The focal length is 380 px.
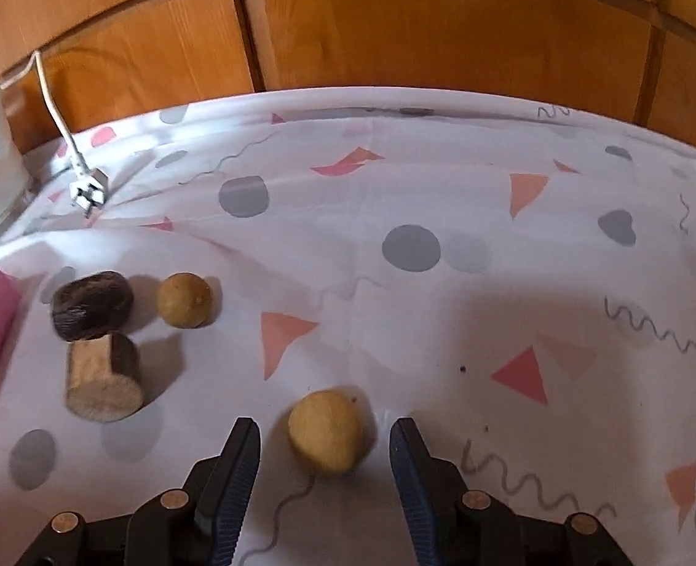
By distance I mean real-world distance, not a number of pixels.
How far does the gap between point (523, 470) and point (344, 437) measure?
0.219 ft

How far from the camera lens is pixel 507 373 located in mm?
142

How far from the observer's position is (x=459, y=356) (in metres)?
0.149

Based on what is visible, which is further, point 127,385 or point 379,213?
point 379,213

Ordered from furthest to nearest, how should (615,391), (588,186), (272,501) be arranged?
(588,186)
(615,391)
(272,501)

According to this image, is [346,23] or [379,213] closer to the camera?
[379,213]

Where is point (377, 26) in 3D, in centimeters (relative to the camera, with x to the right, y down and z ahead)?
(2.9, -22.2, 27.1)

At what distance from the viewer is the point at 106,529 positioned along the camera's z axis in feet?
0.190

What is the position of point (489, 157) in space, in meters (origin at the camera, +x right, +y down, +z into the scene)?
(0.103, -0.092, 0.251)

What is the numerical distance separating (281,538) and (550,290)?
0.532 feet

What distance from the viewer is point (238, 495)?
0.269 ft

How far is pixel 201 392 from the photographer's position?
14.0 cm

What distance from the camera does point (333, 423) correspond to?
0.112 metres

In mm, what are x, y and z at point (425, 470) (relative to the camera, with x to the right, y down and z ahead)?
(20, 47, 85)

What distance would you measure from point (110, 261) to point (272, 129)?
17.1 cm

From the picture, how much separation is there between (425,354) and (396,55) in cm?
27.0

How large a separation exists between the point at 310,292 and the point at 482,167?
11.9 centimetres

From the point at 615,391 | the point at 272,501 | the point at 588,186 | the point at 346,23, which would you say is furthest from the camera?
the point at 346,23

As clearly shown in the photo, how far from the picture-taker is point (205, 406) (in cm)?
13.6

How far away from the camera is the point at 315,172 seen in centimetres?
20.4

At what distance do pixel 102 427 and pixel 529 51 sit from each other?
403mm

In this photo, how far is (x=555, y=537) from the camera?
2.43 inches

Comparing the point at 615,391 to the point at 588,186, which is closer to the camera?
the point at 615,391
